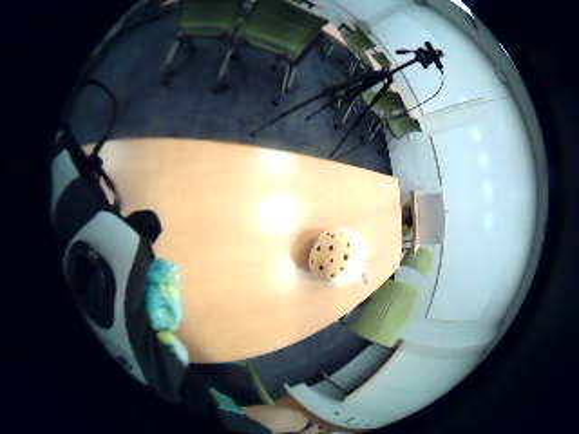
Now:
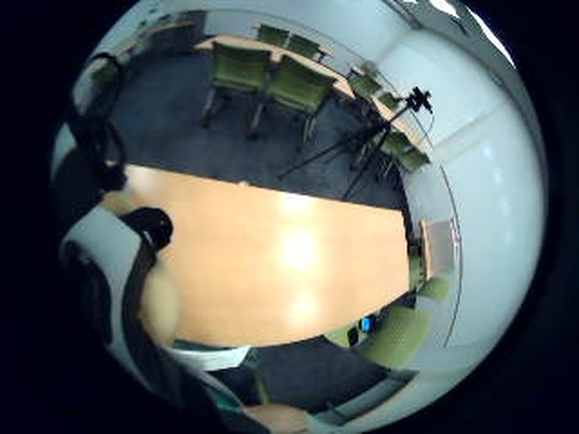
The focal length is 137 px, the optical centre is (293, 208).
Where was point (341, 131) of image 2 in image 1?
[325, 85]
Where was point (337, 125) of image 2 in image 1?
[321, 80]
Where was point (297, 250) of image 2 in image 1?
[273, 235]
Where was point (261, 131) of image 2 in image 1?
[230, 81]
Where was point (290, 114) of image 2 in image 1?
[266, 62]
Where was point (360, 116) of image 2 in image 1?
[348, 73]
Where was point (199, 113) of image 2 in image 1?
[159, 69]
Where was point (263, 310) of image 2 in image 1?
[234, 323]
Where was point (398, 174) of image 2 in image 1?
[384, 138]
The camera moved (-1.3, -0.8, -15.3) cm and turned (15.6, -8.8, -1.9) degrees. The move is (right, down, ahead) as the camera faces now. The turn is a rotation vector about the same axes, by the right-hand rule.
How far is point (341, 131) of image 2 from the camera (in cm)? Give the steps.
Match in image 1: (325, 85)
Lens distortion: too large to triangulate
Depth by eye ~ 168.4 cm
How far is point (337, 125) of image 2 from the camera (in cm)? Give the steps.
Match in image 1: (321, 80)
Lens distortion: too large to triangulate
Depth by eye ~ 169.6 cm
